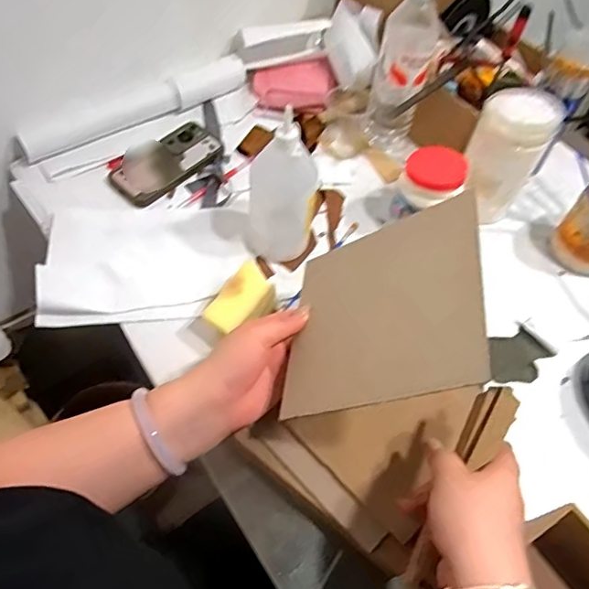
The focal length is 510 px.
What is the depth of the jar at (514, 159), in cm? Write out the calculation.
Endpoints: (556, 97), (479, 223)
True size ≈ 18.5 cm
Size in the image = √((556 - 479)² + (223 - 97)²) = 148 px
Depth = focal length · true size / size in the image = 510 · 18.5 / 148 = 63.8 cm
